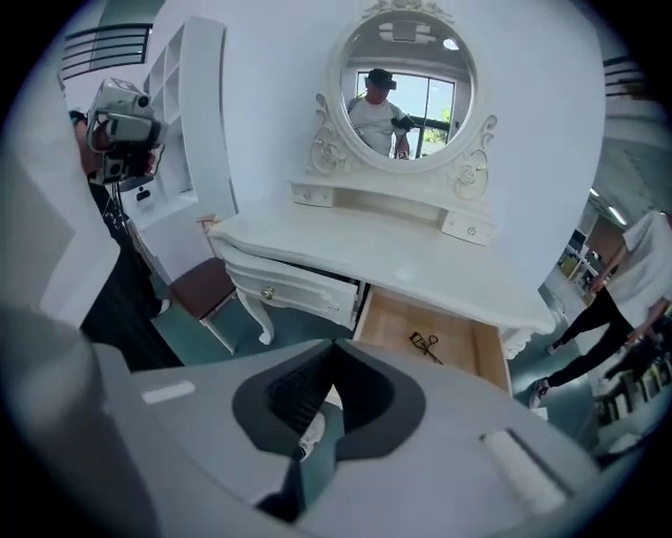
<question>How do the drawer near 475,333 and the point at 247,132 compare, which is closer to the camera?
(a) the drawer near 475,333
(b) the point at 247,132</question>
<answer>(a)</answer>
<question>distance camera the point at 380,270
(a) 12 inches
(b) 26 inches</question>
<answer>(a)</answer>
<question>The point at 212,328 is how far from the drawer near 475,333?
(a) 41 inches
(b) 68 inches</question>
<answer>(a)</answer>
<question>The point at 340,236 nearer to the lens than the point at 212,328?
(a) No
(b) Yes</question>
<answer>(b)</answer>
